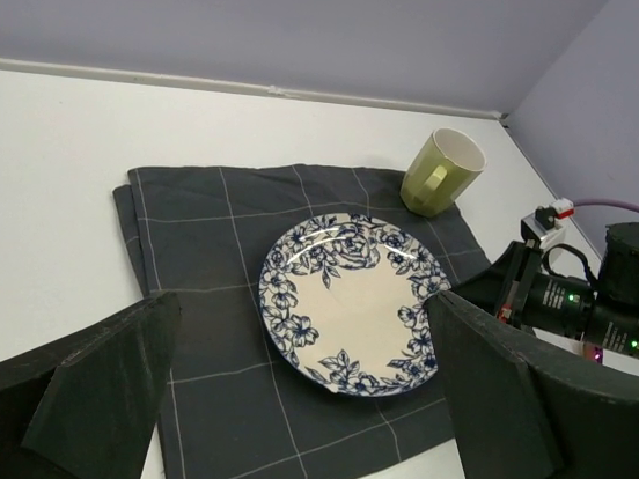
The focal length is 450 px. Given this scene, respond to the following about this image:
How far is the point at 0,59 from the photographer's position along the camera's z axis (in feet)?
1.801

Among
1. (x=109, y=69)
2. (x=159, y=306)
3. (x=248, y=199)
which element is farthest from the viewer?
(x=109, y=69)

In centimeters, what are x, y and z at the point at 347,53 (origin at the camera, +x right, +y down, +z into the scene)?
(4.5, -29.6, 72.3)

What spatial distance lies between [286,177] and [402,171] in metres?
0.199

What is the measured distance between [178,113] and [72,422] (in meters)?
0.567

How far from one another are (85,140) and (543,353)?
0.547m

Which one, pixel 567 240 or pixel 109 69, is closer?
pixel 109 69

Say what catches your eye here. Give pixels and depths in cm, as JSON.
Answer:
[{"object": "cloth", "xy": [203, 228], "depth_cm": 49.5}, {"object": "plate", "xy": [353, 303], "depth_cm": 50.8}]

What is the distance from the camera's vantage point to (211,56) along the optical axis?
65.2cm

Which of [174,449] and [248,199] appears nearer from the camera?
[174,449]

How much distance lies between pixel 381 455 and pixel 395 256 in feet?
0.762

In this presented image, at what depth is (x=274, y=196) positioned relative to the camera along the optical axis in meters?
0.556

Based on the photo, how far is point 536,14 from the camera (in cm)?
77.7

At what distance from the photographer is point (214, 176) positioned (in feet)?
1.772

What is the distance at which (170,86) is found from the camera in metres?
0.651

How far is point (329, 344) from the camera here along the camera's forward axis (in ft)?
1.526

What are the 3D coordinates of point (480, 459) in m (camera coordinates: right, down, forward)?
(0.037, 0.051, 0.103)

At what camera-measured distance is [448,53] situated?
0.790 metres
